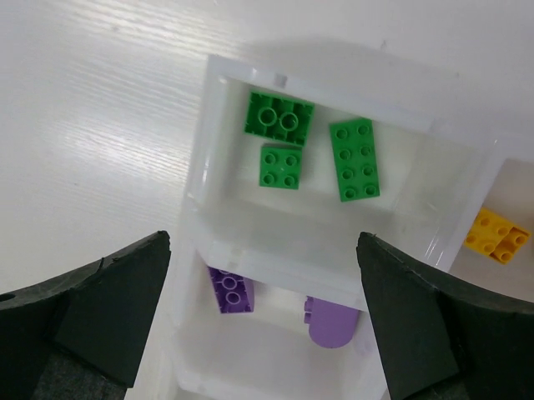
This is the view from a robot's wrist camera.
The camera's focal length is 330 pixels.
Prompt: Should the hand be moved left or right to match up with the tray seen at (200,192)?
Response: left

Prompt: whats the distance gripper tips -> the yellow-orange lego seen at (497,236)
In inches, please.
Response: 7.9 in

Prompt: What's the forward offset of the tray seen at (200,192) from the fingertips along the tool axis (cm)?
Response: 7.8 cm

